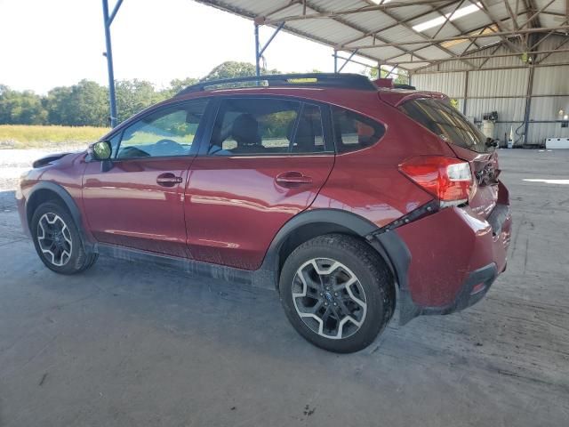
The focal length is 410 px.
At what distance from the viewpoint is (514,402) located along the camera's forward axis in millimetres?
2041

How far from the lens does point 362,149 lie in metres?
2.36

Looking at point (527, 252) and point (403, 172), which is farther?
point (527, 252)

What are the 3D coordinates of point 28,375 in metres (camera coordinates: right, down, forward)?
(-1.46, 0.92, 2.32)

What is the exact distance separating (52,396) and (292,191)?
1.71 metres

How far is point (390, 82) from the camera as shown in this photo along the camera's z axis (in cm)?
280

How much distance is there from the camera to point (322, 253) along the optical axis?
241 centimetres

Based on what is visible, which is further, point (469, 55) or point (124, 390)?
point (469, 55)

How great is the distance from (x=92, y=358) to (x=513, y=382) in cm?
241

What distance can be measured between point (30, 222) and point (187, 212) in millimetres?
2015

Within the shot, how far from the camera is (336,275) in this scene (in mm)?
2432

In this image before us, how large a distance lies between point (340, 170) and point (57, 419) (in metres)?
1.93

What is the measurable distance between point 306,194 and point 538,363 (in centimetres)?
166

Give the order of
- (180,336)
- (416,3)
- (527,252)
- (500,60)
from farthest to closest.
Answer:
1. (500,60)
2. (416,3)
3. (527,252)
4. (180,336)

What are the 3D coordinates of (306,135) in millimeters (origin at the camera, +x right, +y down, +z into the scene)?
(135, -484, 2537)

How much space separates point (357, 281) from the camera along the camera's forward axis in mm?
2338

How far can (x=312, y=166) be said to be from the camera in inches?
95.7

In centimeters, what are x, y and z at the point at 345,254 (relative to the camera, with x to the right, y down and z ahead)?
(35, 24, 234)

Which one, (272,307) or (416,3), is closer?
(272,307)

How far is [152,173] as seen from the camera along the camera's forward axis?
120 inches

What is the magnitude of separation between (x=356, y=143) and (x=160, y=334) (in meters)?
1.80

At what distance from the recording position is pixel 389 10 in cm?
1388

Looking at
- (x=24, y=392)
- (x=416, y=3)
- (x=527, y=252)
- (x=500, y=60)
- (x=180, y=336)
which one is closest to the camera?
(x=24, y=392)
